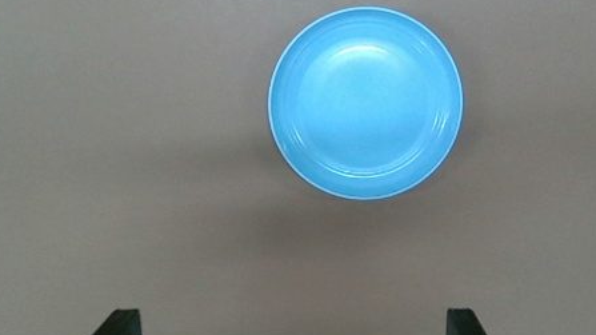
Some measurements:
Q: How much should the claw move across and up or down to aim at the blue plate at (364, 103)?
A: 4.8 cm to the right and 5.1 cm up, roughly.
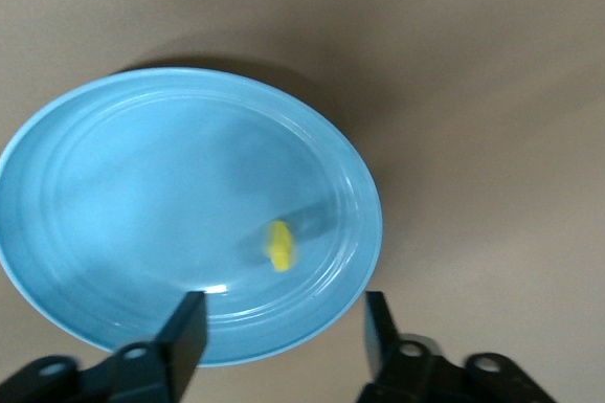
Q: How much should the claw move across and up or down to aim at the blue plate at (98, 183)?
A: 10.1 cm to the left and 4.3 cm up, roughly.
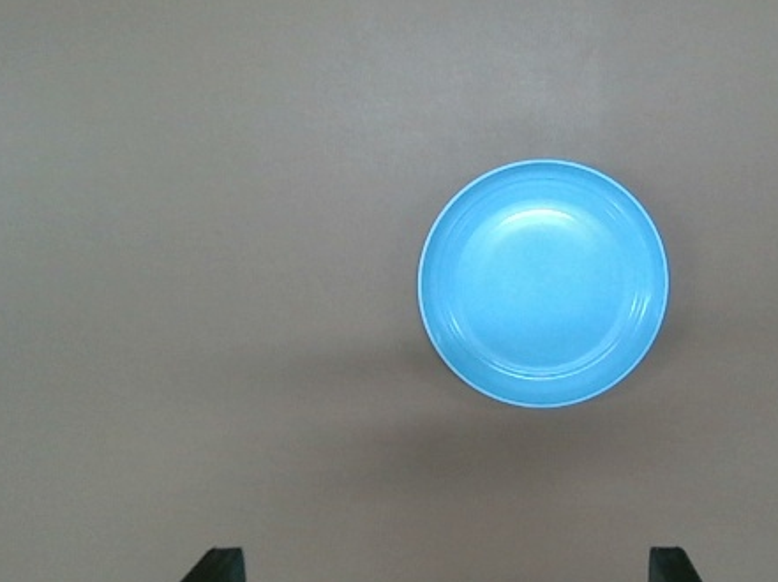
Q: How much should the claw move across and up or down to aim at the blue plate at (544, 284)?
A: 5.2 cm to the right and 4.3 cm up, roughly.
